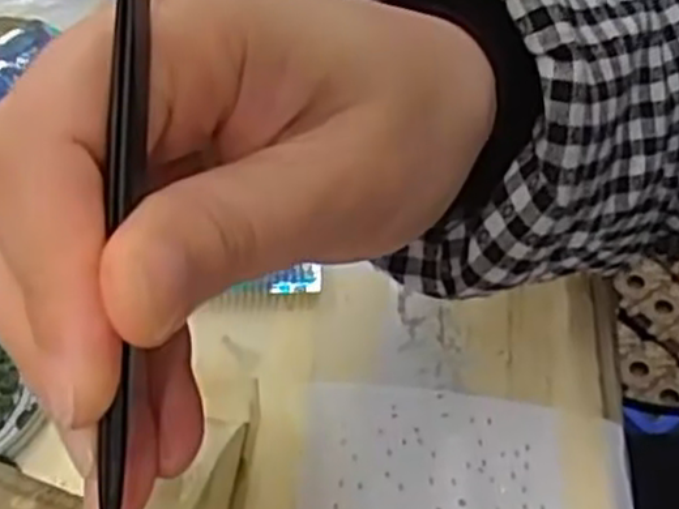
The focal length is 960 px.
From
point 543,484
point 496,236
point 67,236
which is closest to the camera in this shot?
point 67,236

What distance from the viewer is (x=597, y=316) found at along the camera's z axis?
34.2 cm

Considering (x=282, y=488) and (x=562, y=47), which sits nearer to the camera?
(x=562, y=47)

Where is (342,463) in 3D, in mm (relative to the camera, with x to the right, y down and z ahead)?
(1, 69, 318)

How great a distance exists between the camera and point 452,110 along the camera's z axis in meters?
0.193

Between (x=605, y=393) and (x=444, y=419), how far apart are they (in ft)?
0.188

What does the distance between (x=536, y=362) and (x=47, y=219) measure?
0.230 m

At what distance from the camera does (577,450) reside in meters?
0.318

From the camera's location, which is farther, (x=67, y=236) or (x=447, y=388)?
(x=447, y=388)

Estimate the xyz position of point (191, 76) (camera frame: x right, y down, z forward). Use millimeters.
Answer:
(-25, -30, 159)

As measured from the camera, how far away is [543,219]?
229 millimetres

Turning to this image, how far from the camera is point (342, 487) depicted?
1.026 feet

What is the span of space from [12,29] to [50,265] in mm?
363

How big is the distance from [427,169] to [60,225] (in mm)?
75

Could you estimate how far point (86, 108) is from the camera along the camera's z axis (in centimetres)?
14.4

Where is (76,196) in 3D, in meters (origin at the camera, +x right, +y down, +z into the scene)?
(-0.039, -0.009, 0.143)

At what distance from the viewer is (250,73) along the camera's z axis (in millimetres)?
166

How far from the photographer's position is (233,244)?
156mm

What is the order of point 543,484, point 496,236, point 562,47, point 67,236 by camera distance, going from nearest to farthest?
point 67,236 → point 562,47 → point 496,236 → point 543,484

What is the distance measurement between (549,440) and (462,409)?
31 millimetres

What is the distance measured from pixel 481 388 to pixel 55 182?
22.2cm

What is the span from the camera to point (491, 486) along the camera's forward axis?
0.310 m

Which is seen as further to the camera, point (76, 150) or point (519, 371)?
point (519, 371)
